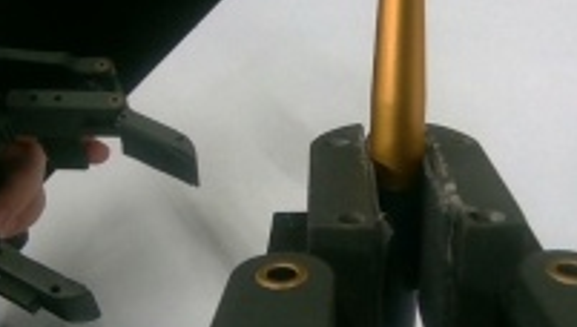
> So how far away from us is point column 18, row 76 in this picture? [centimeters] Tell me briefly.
28.6cm.
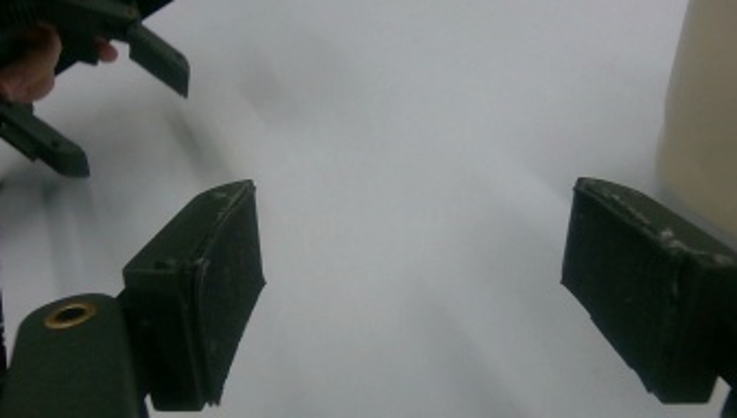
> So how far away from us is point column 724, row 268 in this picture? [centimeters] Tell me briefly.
6.8cm.
